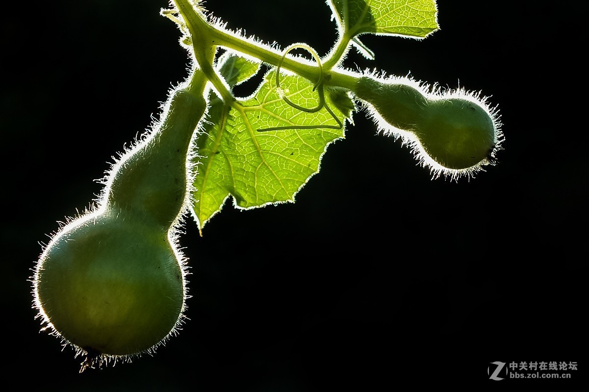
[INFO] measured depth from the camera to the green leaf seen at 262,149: 33.5 centimetres
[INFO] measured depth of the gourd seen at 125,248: 24.4 centimetres
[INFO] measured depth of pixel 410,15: 30.5 centimetres
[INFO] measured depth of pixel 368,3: 29.7 centimetres
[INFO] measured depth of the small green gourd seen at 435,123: 27.2 centimetres
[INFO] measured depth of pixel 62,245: 24.2 centimetres
